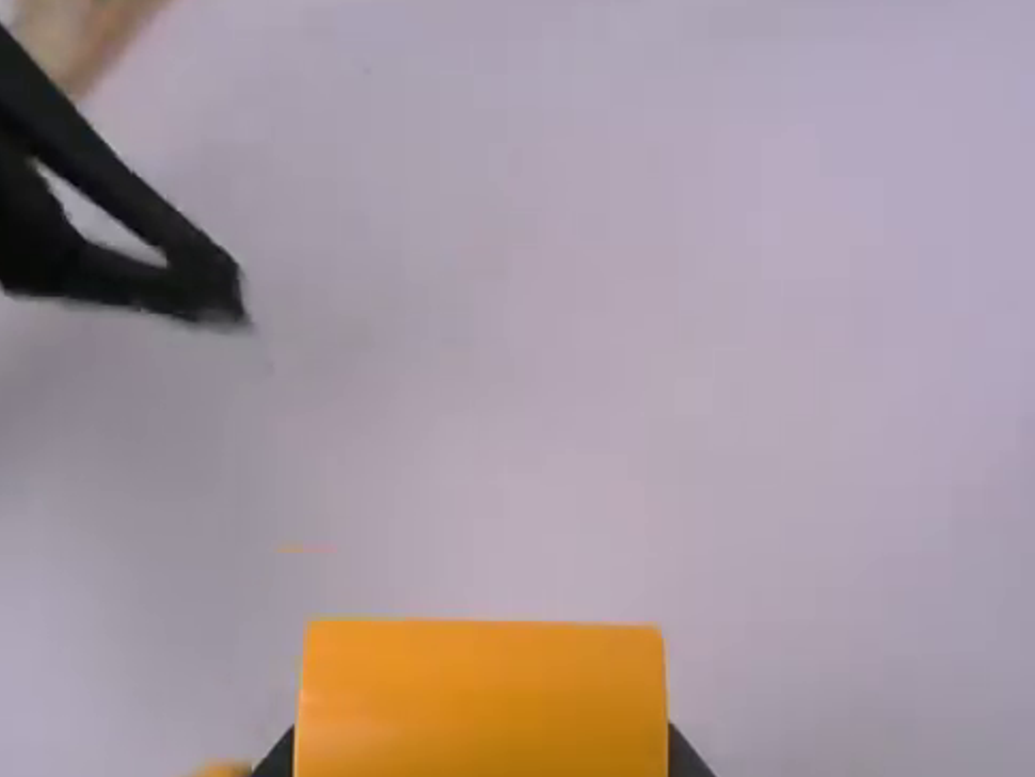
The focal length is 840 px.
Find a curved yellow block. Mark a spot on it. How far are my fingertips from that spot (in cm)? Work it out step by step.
Where the fingertips would meet: pixel (482, 767), depth ≈ 9.5 cm
Curved yellow block: pixel (476, 758), depth ≈ 7.1 cm
Ahead = object depth - fingertip depth = 7.1 - 9.5 = -2.4 cm
Right of the fingertips ≈ -0.1 cm
Down from the fingertips ≈ -1.0 cm
Straight-line distance = √(ahead² + right² + down²) = √((-2.4)² + (-0.1)² + (-1.0)²) = 2.6 cm
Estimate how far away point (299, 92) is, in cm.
35.0
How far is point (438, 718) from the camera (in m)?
0.071
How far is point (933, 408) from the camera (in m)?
0.210
